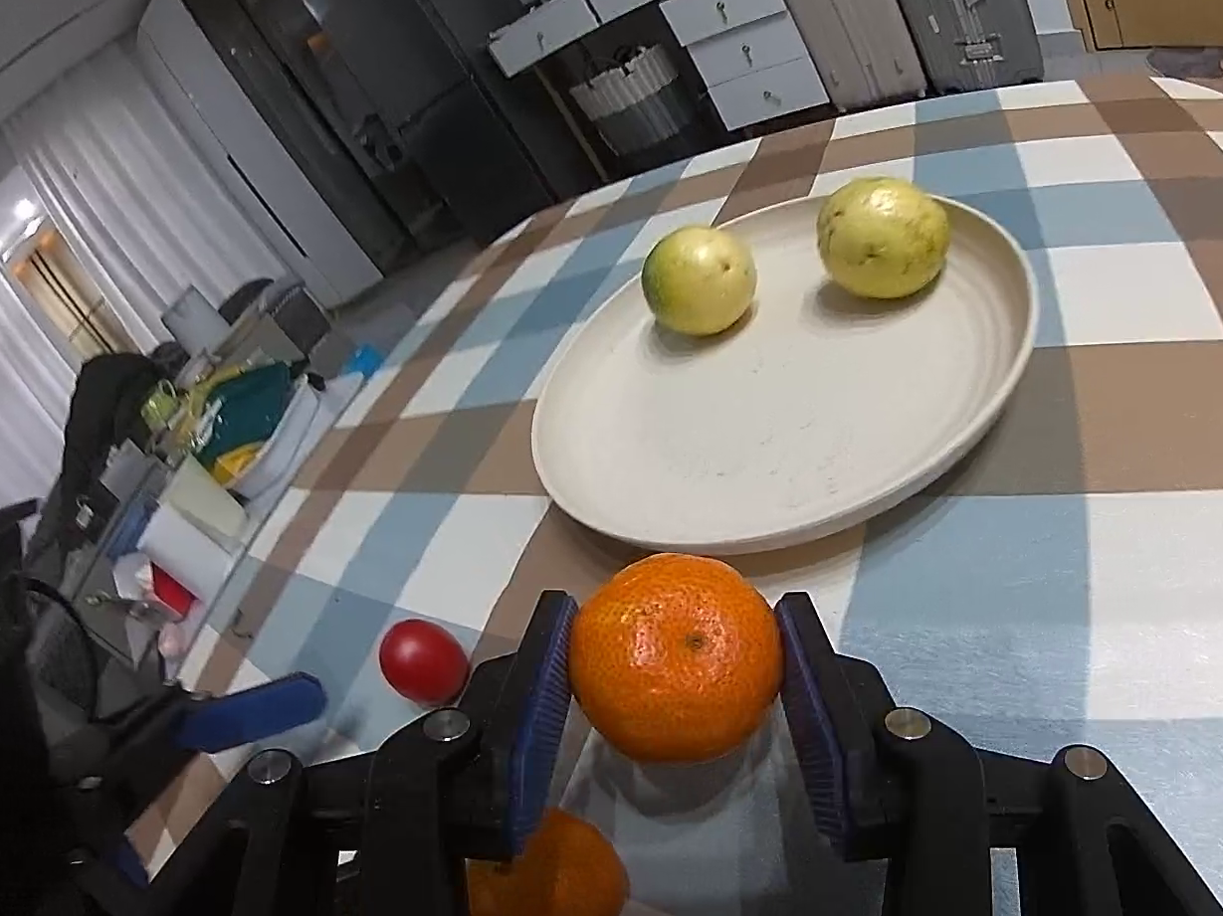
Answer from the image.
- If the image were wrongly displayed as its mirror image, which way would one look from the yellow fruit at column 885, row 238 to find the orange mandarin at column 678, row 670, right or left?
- Right.
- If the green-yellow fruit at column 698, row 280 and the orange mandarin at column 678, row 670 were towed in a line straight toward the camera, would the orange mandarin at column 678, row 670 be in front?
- Yes.
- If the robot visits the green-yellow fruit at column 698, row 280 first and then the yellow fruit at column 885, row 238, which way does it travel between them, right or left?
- Right.
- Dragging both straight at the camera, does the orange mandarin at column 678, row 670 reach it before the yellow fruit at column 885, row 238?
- Yes.
